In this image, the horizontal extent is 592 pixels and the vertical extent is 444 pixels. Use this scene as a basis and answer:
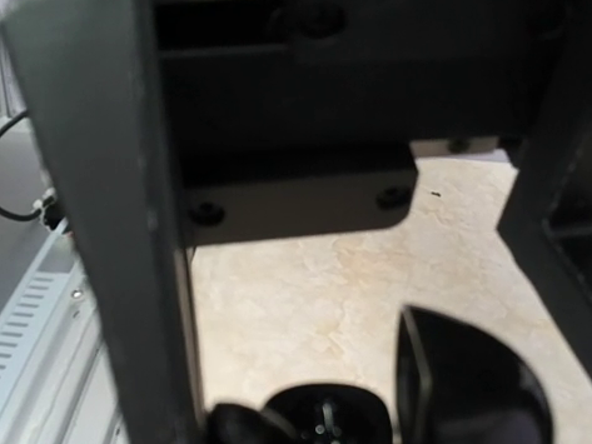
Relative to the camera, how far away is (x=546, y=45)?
0.106m

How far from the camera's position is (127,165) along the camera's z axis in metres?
0.074

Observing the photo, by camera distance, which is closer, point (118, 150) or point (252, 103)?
point (118, 150)

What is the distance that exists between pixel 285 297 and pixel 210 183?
0.379 metres

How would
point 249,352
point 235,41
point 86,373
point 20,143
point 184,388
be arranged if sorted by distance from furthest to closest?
point 20,143, point 249,352, point 86,373, point 235,41, point 184,388

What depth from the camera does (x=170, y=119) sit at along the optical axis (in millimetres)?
117

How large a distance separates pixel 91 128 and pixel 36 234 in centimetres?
51.5

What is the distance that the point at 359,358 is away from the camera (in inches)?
17.41

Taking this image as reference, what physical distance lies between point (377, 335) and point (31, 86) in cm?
40.9

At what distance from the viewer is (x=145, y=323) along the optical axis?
0.069 metres

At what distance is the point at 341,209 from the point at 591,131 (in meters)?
0.052

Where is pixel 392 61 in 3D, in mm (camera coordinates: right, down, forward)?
(17, -29, 111)

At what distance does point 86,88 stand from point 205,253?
0.468 meters

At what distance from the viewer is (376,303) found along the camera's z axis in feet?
1.623

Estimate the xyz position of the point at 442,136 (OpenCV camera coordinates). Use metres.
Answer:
(0.030, -0.018, 0.130)

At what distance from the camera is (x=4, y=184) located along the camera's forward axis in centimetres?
61.8

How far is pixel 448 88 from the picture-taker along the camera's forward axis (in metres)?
0.118

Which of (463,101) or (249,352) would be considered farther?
(249,352)

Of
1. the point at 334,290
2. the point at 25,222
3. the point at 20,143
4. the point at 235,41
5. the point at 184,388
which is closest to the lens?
the point at 184,388

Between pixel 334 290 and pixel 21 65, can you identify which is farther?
pixel 334 290

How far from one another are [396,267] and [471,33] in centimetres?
44.6

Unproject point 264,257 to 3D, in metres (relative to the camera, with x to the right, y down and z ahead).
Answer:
(-0.026, 0.030, 0.539)

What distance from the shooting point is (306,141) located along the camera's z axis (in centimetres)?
12.5
